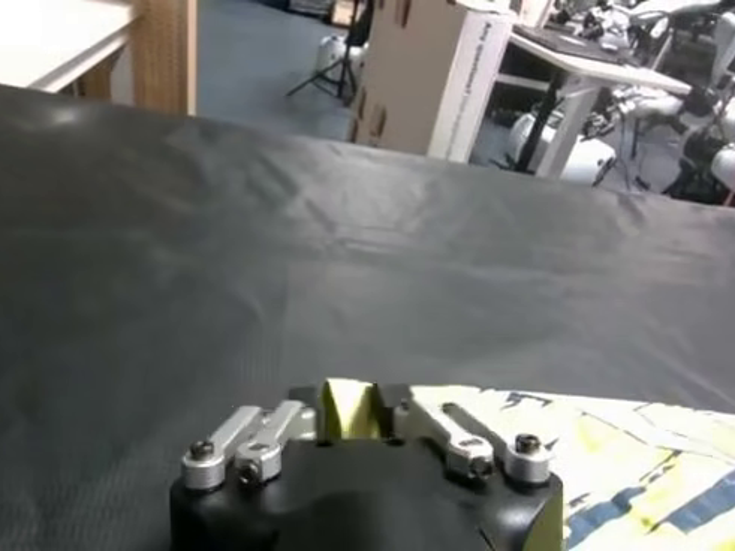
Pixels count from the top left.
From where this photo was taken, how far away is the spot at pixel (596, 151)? roughly 282.0 cm
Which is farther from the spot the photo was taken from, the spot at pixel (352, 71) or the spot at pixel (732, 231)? the spot at pixel (352, 71)
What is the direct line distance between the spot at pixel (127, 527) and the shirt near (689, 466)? roughly 23.5 cm
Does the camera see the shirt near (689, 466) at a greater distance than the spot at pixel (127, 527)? yes
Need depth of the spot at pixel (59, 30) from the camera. roughly 65.2 cm
